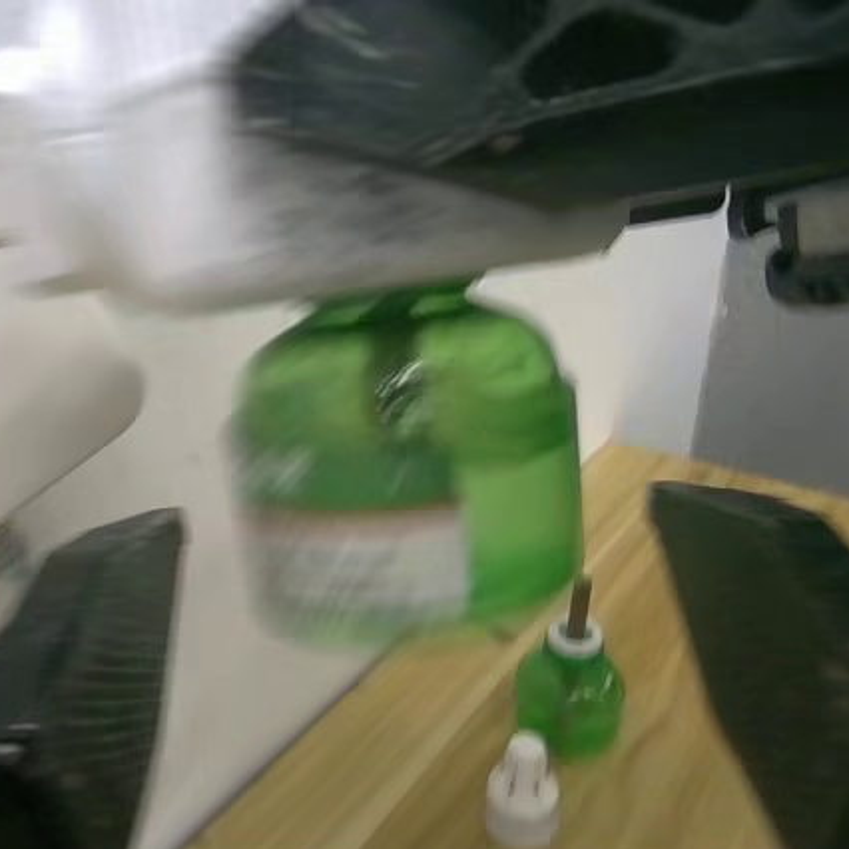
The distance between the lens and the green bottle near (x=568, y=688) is 33 cm.
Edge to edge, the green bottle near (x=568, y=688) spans 5 cm.
